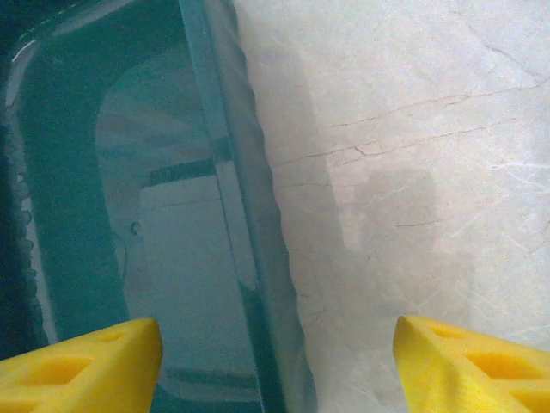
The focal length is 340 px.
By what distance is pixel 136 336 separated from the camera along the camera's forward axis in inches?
3.09

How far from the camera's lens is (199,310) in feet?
0.481

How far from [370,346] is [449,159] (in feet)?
0.243

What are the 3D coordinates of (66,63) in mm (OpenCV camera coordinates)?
(-102, -72, 167)

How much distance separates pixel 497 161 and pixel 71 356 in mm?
134

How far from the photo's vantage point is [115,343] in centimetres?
7.4

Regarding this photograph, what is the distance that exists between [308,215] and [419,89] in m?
0.061

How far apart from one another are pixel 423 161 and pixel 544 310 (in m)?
0.062

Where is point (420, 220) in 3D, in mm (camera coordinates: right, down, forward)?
(54, 5, 121)

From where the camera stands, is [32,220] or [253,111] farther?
[32,220]

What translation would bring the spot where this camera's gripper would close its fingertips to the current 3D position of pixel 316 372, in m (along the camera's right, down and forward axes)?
(0.017, 0.031, 0.041)

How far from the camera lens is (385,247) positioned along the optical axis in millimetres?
125

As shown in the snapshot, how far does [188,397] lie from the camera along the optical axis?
151 millimetres

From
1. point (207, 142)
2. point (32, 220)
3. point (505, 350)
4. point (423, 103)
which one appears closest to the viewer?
point (505, 350)

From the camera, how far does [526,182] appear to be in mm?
110

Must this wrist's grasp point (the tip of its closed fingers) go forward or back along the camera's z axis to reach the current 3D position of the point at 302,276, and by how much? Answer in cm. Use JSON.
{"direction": "forward", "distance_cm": 4.2}

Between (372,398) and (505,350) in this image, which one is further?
(372,398)

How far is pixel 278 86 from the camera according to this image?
5.36 inches

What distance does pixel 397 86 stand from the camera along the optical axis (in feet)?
0.401

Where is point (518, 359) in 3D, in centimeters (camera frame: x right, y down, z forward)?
(5.0, 3.0, 6.7)

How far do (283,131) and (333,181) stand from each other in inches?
1.14

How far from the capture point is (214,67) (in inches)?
3.53

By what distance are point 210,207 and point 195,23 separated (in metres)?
0.073

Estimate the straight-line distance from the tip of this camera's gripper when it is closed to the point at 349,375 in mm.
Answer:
56

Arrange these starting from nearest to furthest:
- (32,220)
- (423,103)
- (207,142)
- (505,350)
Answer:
1. (505,350)
2. (423,103)
3. (207,142)
4. (32,220)

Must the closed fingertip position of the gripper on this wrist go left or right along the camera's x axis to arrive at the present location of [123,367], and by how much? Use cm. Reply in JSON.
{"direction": "left", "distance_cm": 3.3}
